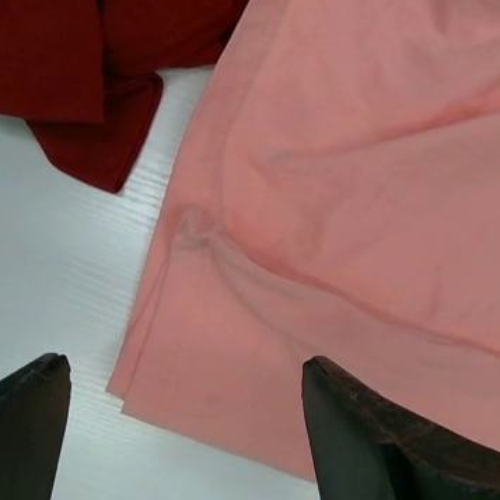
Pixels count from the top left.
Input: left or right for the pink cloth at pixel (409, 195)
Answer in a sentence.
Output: For alignment with the pink cloth, the direction of travel is right.
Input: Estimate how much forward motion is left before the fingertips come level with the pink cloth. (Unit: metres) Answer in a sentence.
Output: Moving straight along its axis, the tool tip reaches the level of the pink cloth after 0.150 m.
